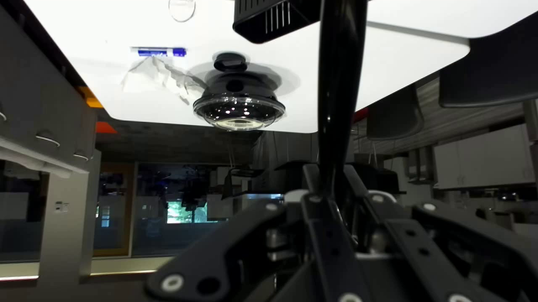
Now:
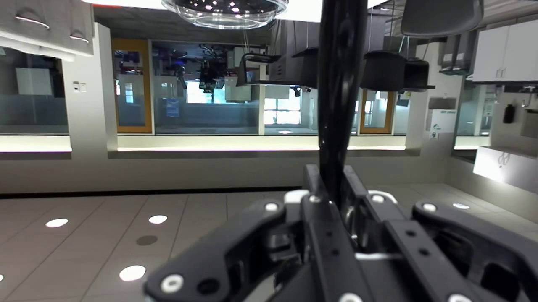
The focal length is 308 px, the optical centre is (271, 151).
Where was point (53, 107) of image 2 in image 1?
[23, 232]
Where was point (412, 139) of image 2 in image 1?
hidden
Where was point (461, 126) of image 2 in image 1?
hidden
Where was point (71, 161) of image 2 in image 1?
[36, 288]
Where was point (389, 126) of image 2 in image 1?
hidden
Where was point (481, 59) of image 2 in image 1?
[442, 169]
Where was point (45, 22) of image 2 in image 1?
[57, 140]
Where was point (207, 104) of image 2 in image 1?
[187, 224]
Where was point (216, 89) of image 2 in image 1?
[197, 208]
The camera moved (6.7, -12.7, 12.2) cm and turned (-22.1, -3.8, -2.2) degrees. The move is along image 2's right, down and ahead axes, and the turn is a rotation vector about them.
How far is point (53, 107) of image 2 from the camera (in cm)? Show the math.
In image 1: (23, 232)
Lens distortion: small
Without the rotation = (23, 232) rotated by (22.1, 3.8, 2.2) degrees = (59, 102)
Parallax in x = 59 - 53 = 6 px, too small to triangulate
Depth by eye ≈ 535.9 cm
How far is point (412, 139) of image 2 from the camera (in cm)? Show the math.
In image 1: hidden, so can't triangulate
Depth by eye ≈ 577.5 cm
